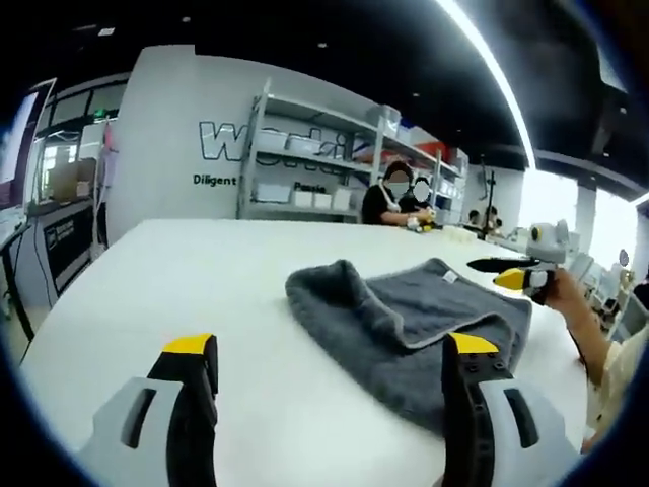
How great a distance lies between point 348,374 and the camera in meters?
0.19

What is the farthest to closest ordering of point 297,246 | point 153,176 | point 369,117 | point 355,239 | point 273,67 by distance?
point 369,117
point 273,67
point 153,176
point 355,239
point 297,246

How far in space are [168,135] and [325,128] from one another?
81.49 inches

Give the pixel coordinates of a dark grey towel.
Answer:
[406, 320]

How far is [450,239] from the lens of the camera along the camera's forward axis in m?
1.25

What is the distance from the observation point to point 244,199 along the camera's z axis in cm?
189.5

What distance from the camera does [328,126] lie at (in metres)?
2.67

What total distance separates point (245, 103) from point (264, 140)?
0.65 metres

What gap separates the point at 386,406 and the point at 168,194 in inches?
103.20

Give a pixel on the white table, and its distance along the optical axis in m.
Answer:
(203,284), 0.314 m

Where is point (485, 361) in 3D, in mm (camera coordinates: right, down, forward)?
(75, 56, 70)

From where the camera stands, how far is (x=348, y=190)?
270.9cm

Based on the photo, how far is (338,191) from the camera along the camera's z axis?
8.751ft

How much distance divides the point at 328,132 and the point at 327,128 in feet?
0.21

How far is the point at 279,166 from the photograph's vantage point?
100.69 inches

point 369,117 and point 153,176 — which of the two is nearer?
point 153,176

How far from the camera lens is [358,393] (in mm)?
167

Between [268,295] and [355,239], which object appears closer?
[268,295]

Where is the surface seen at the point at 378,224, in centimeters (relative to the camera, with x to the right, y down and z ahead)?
(38.3, -14.6, 161.3)
